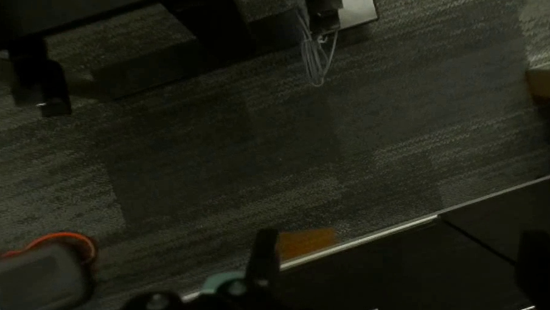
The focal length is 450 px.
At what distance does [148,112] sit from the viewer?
1046 mm

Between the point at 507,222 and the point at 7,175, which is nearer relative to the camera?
the point at 507,222

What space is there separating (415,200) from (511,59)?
384 mm

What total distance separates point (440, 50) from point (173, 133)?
0.633m

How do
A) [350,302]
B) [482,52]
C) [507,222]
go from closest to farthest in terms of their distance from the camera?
[350,302] → [507,222] → [482,52]

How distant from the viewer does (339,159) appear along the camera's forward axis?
3.368 feet

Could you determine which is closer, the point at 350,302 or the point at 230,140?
the point at 350,302

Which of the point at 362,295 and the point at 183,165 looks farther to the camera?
the point at 183,165

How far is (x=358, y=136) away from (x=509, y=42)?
39.9cm

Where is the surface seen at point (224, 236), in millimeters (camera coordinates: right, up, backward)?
(-117, -191, -1056)

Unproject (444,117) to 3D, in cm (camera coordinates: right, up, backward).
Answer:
(39.0, 8.7, -100.3)

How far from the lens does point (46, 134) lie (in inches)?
41.90

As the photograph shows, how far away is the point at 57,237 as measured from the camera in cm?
107.8

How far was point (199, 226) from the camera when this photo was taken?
1.058m

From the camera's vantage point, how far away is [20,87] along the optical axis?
345 mm

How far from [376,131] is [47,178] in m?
0.759

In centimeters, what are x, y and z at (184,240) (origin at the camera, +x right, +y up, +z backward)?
(-21.2, -20.2, -106.2)

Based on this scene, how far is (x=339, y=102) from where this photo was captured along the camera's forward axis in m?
1.016

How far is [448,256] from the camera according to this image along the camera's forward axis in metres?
0.636

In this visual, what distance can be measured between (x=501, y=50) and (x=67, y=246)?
1.082 meters

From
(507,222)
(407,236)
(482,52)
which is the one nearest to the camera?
(507,222)

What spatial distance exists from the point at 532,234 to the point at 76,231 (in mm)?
1088

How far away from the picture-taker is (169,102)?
40.99 inches
